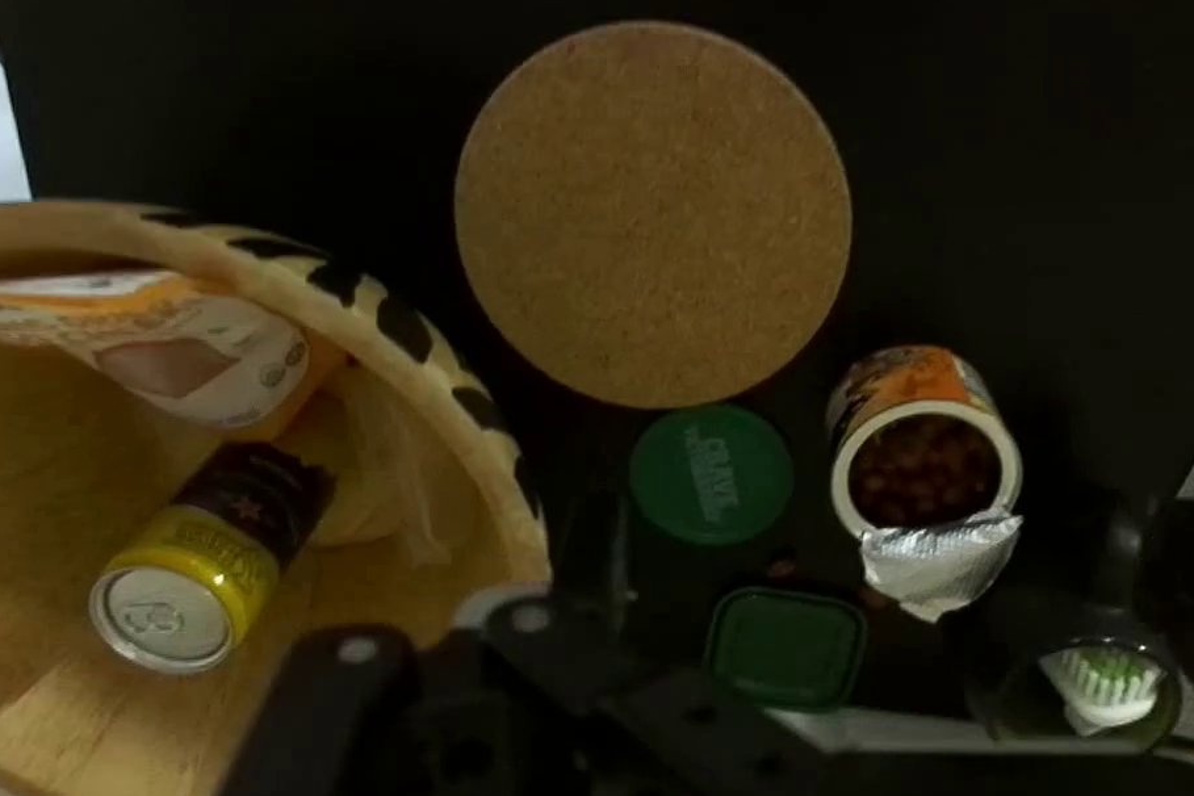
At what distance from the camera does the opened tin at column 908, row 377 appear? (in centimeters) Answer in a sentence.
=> The opened tin at column 908, row 377 appears at a camera distance of 44.3 cm.
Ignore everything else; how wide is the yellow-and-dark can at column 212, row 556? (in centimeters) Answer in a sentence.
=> Side to side, the width of the yellow-and-dark can at column 212, row 556 is about 5.5 cm.
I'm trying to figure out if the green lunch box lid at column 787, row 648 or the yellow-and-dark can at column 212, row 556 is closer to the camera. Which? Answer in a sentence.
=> Comparing the green lunch box lid at column 787, row 648 with the yellow-and-dark can at column 212, row 556, the nearer to the camera is the yellow-and-dark can.
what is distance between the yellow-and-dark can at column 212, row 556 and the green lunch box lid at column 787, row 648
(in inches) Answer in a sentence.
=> The yellow-and-dark can at column 212, row 556 and the green lunch box lid at column 787, row 648 are 12.6 in apart.
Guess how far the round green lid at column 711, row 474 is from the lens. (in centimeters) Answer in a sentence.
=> The distance between the lens and the round green lid at column 711, row 474 is 51.2 cm.
